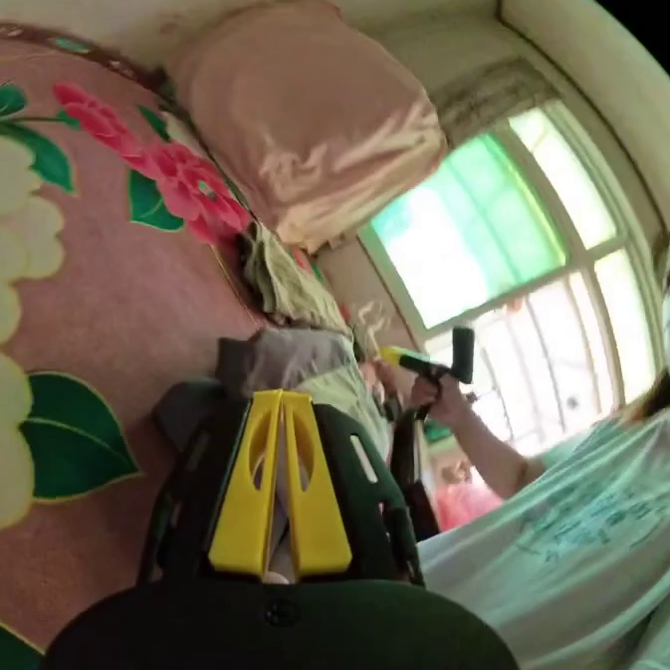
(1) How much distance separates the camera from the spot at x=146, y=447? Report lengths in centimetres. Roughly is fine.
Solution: 22 cm.
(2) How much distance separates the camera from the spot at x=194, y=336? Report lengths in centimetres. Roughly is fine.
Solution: 37 cm.
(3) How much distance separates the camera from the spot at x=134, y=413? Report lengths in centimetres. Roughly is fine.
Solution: 22 cm.
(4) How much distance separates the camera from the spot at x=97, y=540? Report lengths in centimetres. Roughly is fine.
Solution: 12 cm.
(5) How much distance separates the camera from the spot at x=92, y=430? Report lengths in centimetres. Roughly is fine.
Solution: 17 cm.
